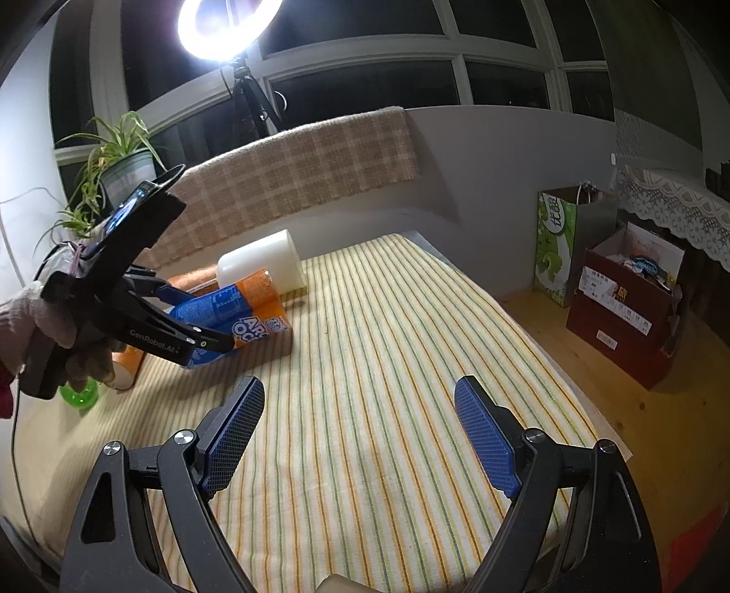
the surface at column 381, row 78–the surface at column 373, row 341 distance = 1231 millimeters.
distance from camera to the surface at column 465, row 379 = 107 millimeters.
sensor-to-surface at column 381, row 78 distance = 931 millimeters.
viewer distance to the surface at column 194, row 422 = 191 millimeters.
